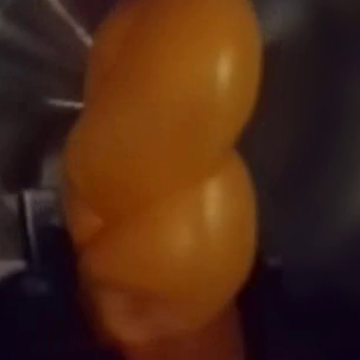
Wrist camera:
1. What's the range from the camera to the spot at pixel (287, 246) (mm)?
172 mm.
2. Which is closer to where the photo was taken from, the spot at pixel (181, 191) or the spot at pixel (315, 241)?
The spot at pixel (181, 191).
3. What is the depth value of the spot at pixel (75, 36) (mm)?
148 mm.
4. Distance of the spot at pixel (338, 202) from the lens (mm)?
166 mm.
